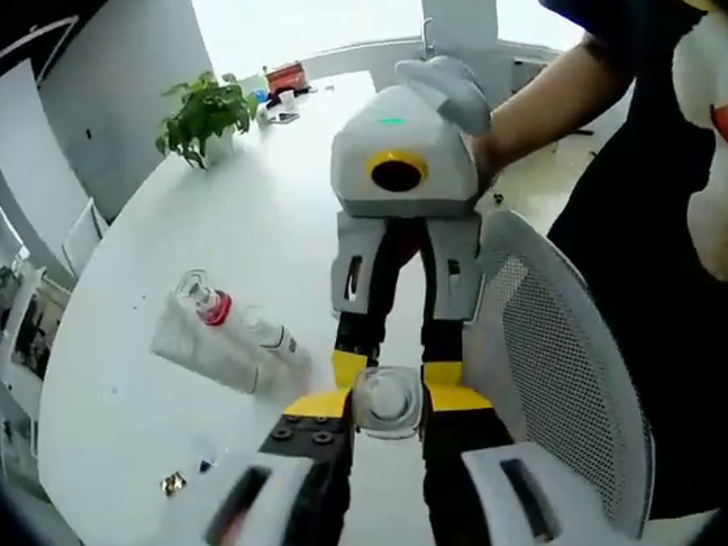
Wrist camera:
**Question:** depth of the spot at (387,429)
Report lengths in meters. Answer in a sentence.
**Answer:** The distance between the lens and the spot at (387,429) is 0.096 meters.

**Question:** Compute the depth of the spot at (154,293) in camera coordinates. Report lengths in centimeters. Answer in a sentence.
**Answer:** The distance between the lens and the spot at (154,293) is 48.5 centimeters.

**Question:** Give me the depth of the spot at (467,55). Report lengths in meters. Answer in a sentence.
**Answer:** The depth of the spot at (467,55) is 1.069 meters.

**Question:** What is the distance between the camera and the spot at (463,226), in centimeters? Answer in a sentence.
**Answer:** The spot at (463,226) appears at a camera distance of 15.5 centimeters.

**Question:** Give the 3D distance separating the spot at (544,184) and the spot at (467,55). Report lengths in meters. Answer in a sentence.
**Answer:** A straight line from the spot at (544,184) to the spot at (467,55) would be 1.129 meters long.

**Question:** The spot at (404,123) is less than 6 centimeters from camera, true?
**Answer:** No.

